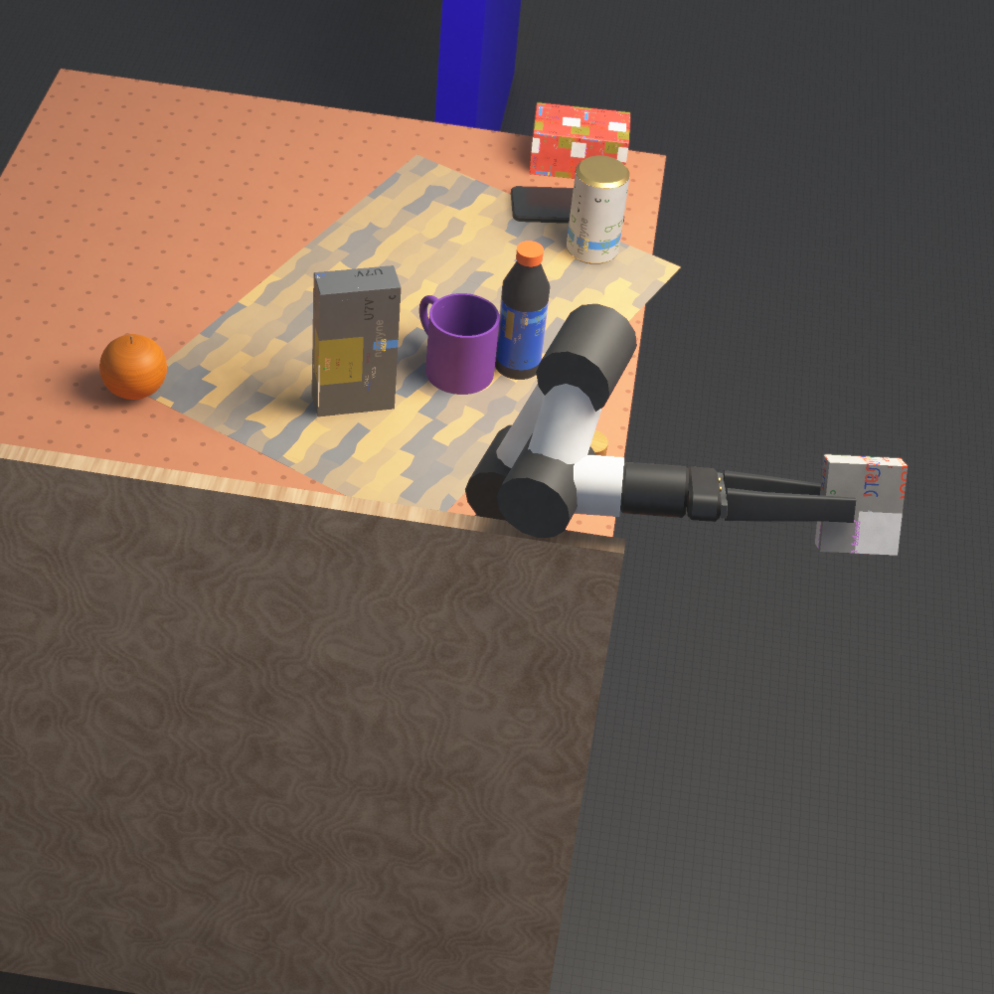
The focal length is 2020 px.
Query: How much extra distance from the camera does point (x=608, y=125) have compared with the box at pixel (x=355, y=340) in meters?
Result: Around 0.42 metres
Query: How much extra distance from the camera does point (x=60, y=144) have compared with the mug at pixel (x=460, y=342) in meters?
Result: Around 0.35 metres
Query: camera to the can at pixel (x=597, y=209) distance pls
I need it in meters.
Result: Around 2.45 metres
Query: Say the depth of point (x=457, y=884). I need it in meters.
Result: Around 2.33 metres
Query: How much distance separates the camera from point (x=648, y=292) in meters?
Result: Around 2.48 metres
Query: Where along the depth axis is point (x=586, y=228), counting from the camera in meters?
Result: Around 2.48 metres
